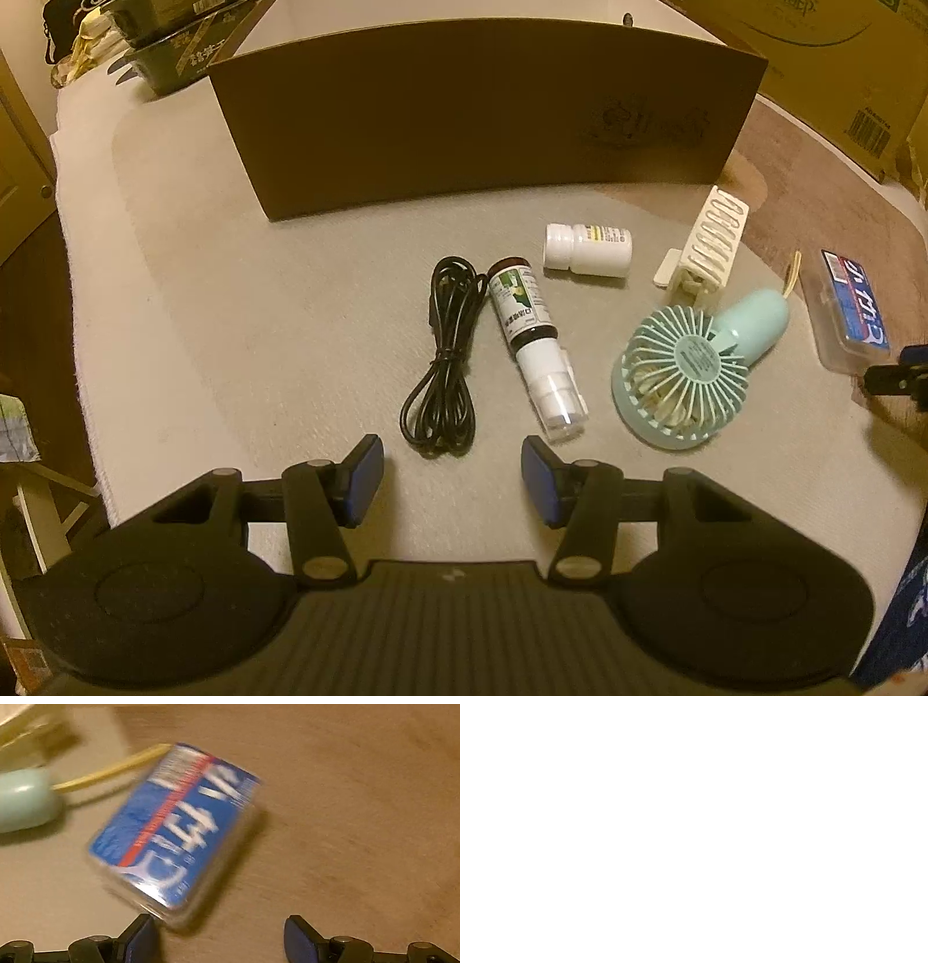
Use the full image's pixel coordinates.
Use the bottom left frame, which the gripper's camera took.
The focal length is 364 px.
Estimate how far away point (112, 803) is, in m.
0.199
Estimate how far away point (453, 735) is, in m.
0.245
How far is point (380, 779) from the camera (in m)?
0.217
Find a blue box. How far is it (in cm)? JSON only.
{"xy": [175, 831], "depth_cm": 15.5}
